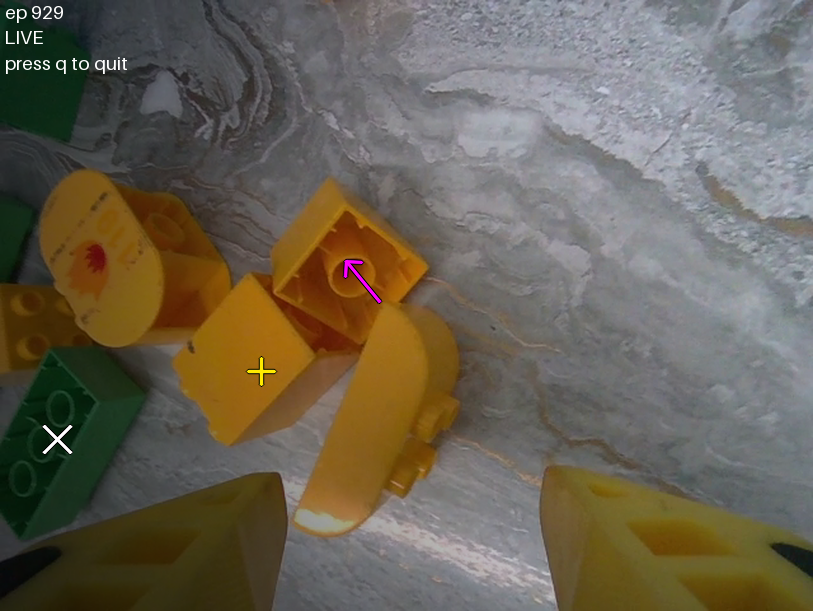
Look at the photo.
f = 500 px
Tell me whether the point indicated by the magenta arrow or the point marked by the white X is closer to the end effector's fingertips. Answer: the point indicated by the magenta arrow
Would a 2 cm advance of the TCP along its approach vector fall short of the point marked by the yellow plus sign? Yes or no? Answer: yes
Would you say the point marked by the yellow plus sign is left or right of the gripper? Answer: left
